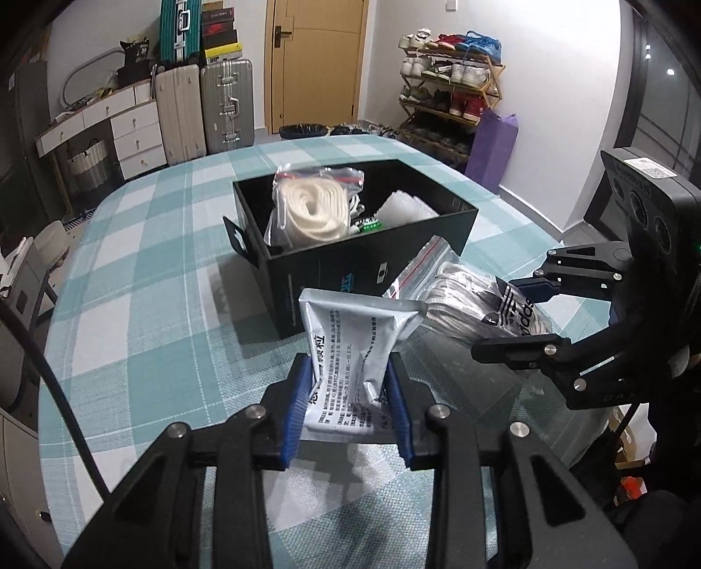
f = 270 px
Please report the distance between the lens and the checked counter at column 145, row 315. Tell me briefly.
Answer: Depth: 7.2 in.
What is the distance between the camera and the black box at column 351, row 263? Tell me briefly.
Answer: Estimated at 6.5 in.
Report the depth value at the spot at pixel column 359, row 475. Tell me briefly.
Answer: Depth: 4.9 in.
